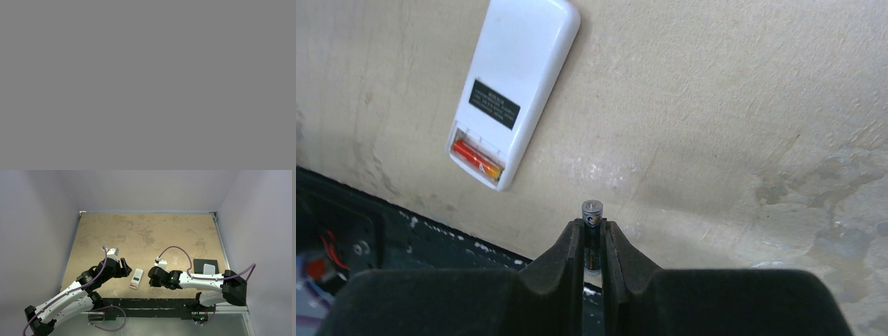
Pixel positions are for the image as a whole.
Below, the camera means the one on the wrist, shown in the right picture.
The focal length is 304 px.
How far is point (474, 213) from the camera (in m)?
0.25
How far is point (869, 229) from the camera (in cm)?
15.7
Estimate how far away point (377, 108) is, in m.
0.25
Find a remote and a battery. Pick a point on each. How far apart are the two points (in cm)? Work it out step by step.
Remote: pixel (513, 92), depth ~ 18.6 cm
Battery: pixel (592, 209), depth ~ 14.0 cm
Difference in the image plane ~ 8.2 cm
Depth difference = 18.6 - 14.0 = 4.6 cm
Total distance = sqrt(difference in the image plane**2 + depth difference**2) = sqrt(8.2**2 + 4.6**2) = 9.4 cm
